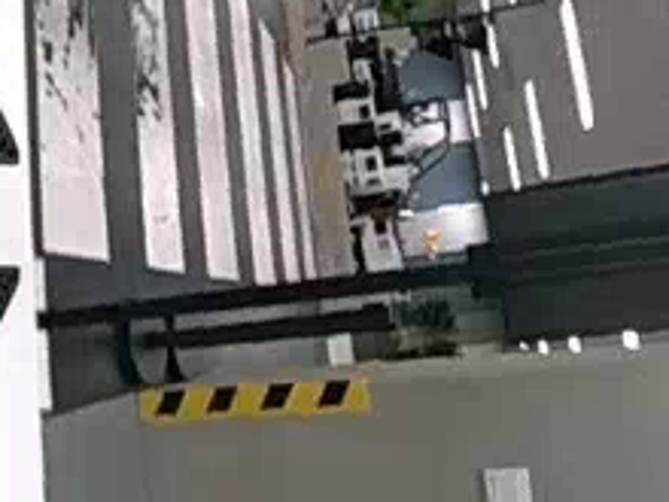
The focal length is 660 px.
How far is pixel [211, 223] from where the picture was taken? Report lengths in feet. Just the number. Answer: 10.9
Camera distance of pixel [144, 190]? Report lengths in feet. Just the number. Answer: 8.3
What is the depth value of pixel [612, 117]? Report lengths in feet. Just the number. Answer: 18.9
